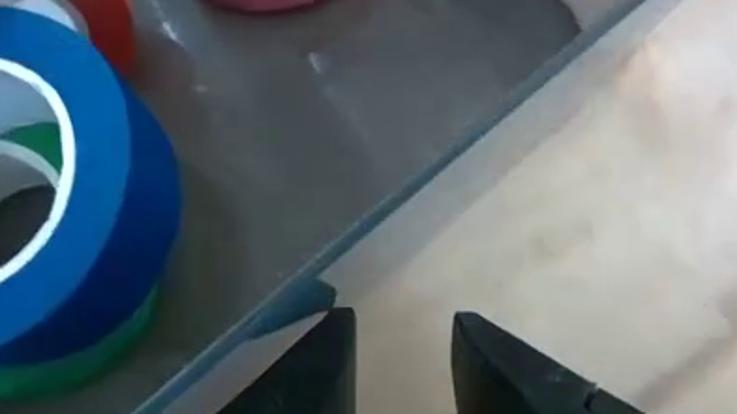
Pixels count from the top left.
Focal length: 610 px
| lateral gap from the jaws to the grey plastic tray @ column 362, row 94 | Left 0.6 cm. |
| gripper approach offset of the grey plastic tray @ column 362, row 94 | 7.7 cm. |
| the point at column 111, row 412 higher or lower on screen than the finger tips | Lower. |
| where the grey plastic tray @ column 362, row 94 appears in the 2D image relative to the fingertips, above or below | Above. |
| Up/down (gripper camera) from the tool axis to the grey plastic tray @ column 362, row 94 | Up. |
